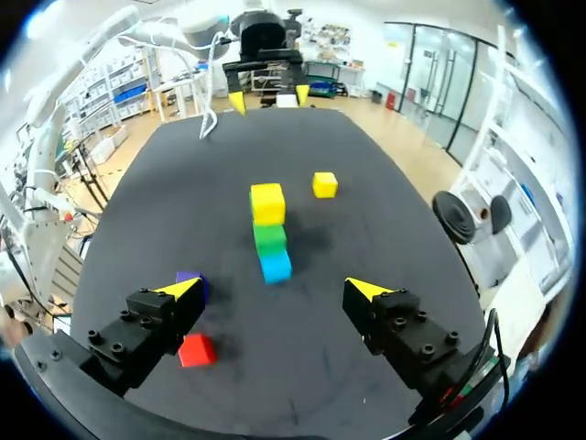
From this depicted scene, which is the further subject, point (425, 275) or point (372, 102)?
point (372, 102)

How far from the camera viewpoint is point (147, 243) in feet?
0.80

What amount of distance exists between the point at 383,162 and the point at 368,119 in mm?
2983

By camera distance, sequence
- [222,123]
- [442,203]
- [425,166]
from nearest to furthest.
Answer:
[222,123] → [442,203] → [425,166]

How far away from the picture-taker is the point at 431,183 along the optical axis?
1659 mm

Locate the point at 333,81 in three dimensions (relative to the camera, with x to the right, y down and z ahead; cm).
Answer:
(112.7, -279.7, 330.1)

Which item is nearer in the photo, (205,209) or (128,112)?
(205,209)

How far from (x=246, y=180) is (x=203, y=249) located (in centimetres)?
15.3

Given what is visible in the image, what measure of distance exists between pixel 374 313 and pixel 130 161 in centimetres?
265.2

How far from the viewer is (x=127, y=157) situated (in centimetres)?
188.1

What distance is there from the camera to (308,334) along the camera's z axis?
17.8cm

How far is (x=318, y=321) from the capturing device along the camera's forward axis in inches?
7.41

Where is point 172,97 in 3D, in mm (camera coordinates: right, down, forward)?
(-2117, -2268, 2872)

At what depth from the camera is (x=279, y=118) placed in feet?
1.78

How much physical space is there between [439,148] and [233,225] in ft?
12.02

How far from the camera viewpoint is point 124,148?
206.8cm

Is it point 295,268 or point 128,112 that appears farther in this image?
point 128,112

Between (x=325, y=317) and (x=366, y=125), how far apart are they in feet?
9.95

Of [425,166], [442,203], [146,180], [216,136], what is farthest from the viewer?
[425,166]

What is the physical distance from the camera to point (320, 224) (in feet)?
0.92

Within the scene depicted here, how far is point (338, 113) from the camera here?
0.62m

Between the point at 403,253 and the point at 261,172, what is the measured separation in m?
0.28

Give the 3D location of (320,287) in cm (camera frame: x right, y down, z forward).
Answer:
(4.7, 8.8, 21.6)
